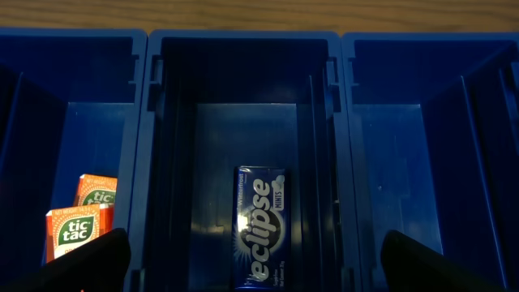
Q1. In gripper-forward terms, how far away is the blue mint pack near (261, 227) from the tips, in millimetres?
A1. 51 mm

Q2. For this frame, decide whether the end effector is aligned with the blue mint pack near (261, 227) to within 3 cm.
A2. no

